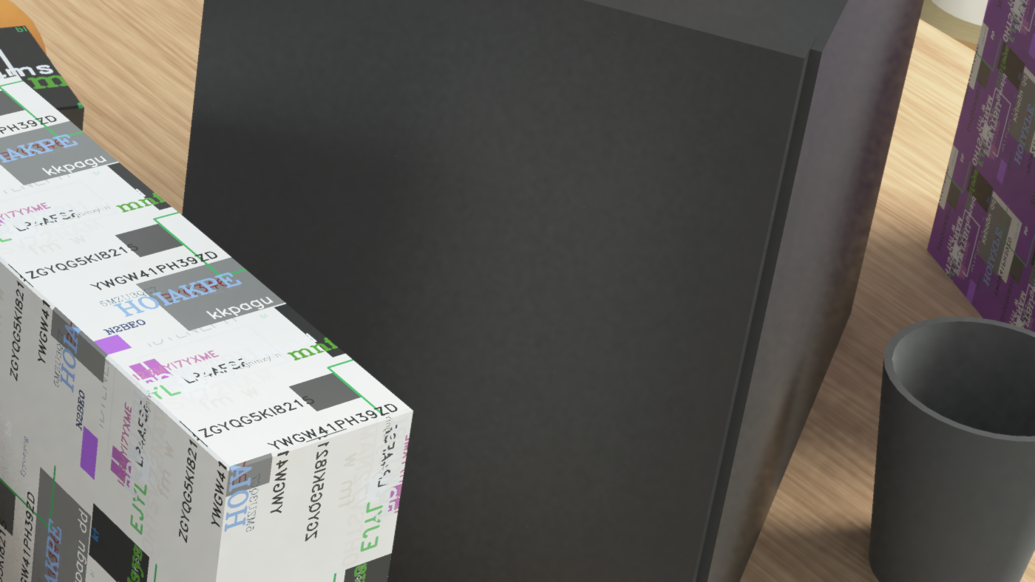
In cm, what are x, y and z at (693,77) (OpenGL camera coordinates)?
(4.9, 6.0, -90.5)

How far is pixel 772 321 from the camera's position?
970 mm

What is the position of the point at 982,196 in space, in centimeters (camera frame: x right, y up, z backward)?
(18.4, 3.7, -127.6)

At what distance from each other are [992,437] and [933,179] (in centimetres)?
33.2

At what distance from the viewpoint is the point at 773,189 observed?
915 millimetres

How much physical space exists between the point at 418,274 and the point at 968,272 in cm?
38.9

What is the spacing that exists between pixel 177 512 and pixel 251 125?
0.496 ft

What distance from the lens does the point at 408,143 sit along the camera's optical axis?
94.2cm

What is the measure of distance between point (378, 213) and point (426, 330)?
41 millimetres

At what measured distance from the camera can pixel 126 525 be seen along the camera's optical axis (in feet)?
2.86

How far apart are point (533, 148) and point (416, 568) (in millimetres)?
158

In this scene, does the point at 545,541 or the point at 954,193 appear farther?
the point at 954,193

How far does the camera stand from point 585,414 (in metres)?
0.97

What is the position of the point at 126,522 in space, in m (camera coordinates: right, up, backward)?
(-0.105, -0.062, -0.871)

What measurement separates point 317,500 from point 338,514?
0.035ft

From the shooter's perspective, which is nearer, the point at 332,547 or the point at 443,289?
the point at 332,547

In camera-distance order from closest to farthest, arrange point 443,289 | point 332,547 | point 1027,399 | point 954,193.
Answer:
point 332,547
point 443,289
point 1027,399
point 954,193

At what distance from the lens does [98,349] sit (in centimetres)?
86.1

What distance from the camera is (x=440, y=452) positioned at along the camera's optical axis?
0.99 metres

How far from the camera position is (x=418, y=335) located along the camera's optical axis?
97.3 cm

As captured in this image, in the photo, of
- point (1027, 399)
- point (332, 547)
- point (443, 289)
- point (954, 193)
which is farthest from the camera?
point (954, 193)

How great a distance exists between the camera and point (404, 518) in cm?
100.7
